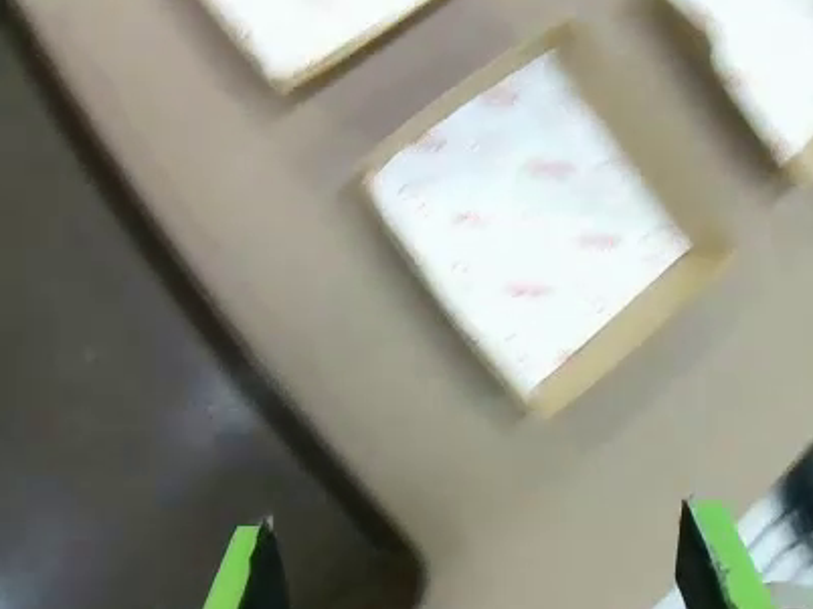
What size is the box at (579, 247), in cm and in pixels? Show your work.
True span ≈ 15.5 cm
Endpoints: (459, 87), (647, 338)
Span in pixels = √((647 − 459)² + (338 − 87)²) = 314 px
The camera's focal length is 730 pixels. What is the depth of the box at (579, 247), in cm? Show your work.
Distance = focal length × true span ÷ span in pixels = 730 × 15.5 ÷ 314 = 36.0 cm
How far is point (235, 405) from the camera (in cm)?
32.0
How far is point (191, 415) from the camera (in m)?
0.314
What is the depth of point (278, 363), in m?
0.330
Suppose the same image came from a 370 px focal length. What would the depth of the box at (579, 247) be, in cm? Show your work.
Distance = focal length × true span ÷ span in pixels = 370 × 15.5 ÷ 314 = 18.3 cm
